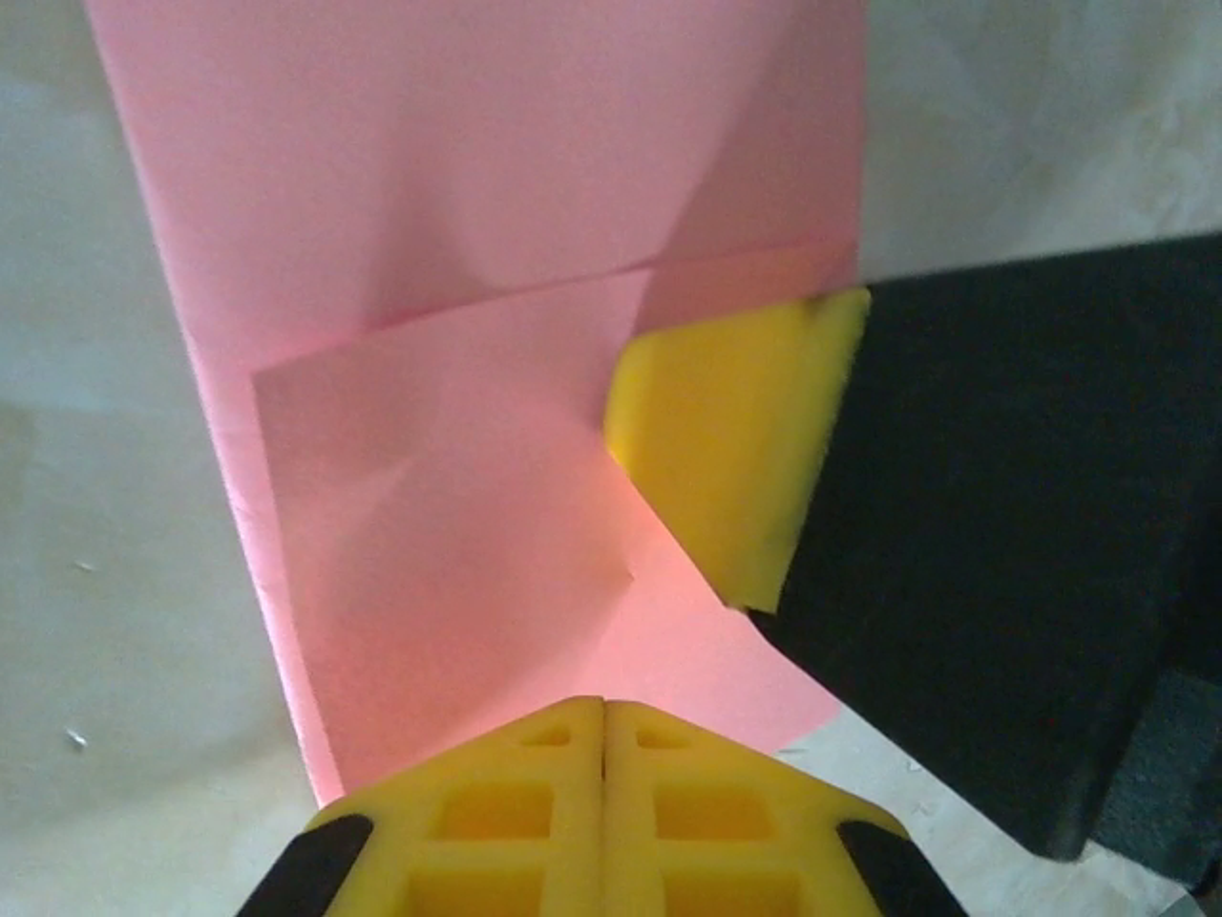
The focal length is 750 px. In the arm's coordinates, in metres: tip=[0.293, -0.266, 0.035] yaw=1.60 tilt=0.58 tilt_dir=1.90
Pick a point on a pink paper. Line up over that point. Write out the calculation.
Pink paper: pixel (363, 167)
Where the gripper would land: (528, 660)
Gap right in the image ≈ -0.019 m
Gap up in the image ≈ 0.067 m
Image right, in the arm's axes = (cos(yaw), sin(yaw)) = (cos(1.60), sin(1.60)) = (-0.029, 1.000)
Image up, in the arm's axes = (-sin(yaw), cos(yaw)) = (-1.000, -0.029)
Move = gap right * image right + gap up * image up = -0.019 * (-0.029, 1.000) + 0.067 * (-1.000, -0.029) = (-0.066, -0.021) m
New position = tip + move = (0.293, -0.266) + (-0.066, -0.021) = (0.227, -0.287) m
Distance to move = sqrt((-0.066)^2 + (-0.021)^2) = 0.069 m
Lined up already (within 0.02 m)? 0.069 >= 0.02, so no
